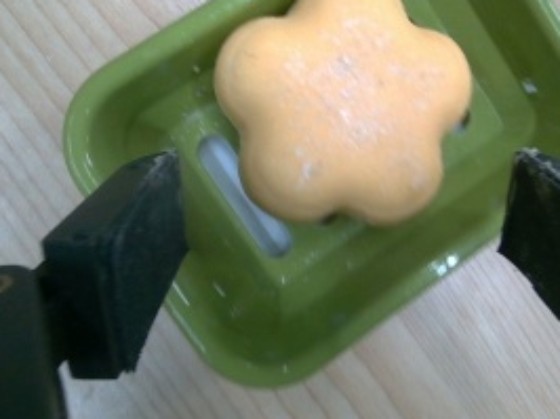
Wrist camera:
Planning a pinch grasp on the orange flower-shaped soap: how wide is it (mm)? Answer in JSON.
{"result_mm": 57}

How far is the orange flower-shaped soap from where the picture was taken (mm)? Answer in JSON.
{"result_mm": 103}

